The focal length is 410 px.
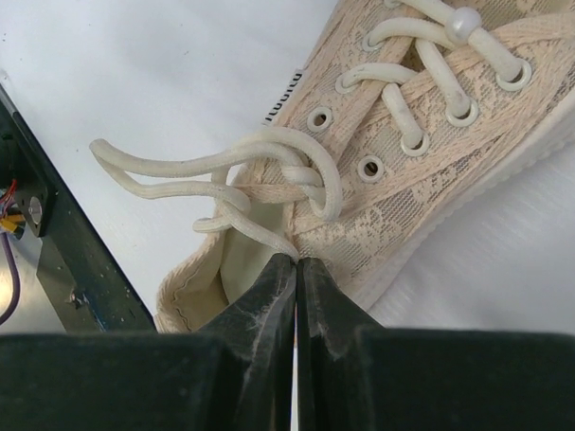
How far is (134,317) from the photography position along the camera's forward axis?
0.351m

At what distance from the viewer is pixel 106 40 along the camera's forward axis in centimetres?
33.9

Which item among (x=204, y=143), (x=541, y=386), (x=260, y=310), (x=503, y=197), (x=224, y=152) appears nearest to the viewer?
(x=541, y=386)

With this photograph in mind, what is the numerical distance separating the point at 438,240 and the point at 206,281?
4.00 inches

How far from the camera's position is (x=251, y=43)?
236 millimetres

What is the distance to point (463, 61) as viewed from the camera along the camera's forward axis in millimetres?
114

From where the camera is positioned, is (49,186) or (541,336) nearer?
(541,336)

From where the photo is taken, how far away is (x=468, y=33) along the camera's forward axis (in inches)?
4.27

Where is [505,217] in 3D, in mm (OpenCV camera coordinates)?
(87, 1, 159)

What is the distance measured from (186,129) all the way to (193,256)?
140 mm

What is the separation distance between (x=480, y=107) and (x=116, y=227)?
1.053 feet

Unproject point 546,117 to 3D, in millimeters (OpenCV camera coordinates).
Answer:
(72, -27, 110)

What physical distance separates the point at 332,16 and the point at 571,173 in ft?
0.339

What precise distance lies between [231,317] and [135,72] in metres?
0.282

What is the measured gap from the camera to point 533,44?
10.4 centimetres

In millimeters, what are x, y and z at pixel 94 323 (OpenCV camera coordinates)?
(-186, 104, 400)

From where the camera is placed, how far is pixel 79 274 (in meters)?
0.412

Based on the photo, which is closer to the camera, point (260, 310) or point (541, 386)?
point (541, 386)

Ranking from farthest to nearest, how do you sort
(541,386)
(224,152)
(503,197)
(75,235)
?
(75,235) > (503,197) > (224,152) > (541,386)

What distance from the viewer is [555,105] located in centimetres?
10.9

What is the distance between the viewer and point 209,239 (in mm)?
164

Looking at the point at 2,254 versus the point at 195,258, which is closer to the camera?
the point at 195,258

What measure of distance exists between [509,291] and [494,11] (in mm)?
104
